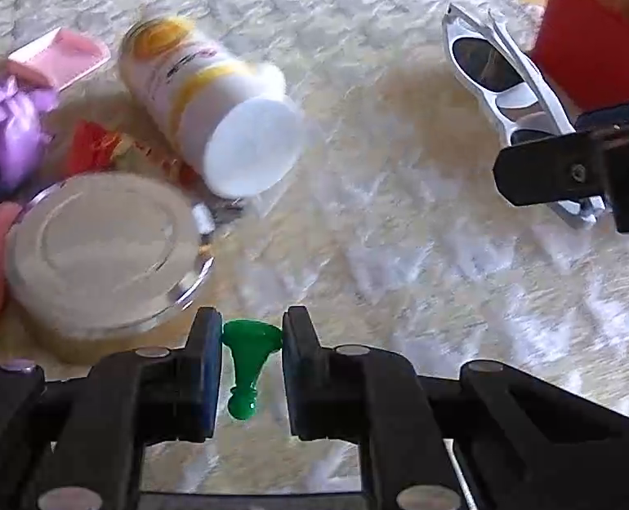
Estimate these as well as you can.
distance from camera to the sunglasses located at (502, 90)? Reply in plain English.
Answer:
The sunglasses located at (502, 90) appears at a camera distance of 0.219m.
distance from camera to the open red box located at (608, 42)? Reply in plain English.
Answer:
The open red box located at (608, 42) appears at a camera distance of 0.302m.
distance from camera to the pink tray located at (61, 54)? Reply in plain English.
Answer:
The pink tray located at (61, 54) appears at a camera distance of 0.317m.
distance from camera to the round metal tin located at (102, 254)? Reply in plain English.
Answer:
The round metal tin located at (102, 254) appears at a camera distance of 0.199m.
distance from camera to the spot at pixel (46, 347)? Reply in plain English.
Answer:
The spot at pixel (46, 347) appears at a camera distance of 0.195m.
